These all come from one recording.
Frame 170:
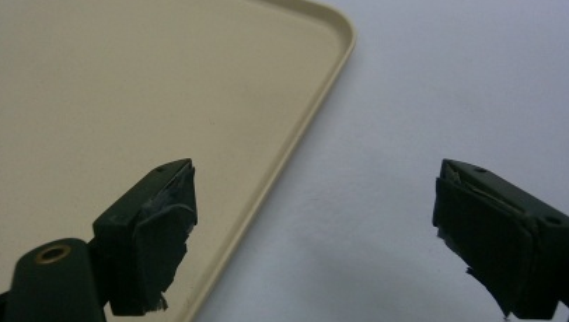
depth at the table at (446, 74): 206 millimeters
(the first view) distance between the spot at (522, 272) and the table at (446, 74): 173 millimeters
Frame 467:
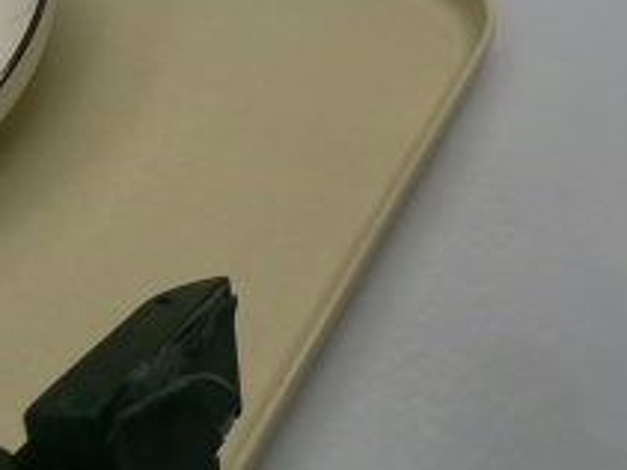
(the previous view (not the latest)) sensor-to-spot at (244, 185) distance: 167 millimeters
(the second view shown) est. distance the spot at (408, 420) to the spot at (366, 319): 30 millimeters
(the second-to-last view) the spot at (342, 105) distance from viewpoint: 193 millimeters
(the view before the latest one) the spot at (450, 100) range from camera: 196 millimeters
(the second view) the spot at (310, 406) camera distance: 161 millimeters
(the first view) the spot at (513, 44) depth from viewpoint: 220 millimeters
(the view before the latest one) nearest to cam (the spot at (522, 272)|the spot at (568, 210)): the spot at (522, 272)
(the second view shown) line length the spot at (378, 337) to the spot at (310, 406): 25 millimeters
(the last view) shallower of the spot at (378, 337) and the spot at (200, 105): the spot at (378, 337)
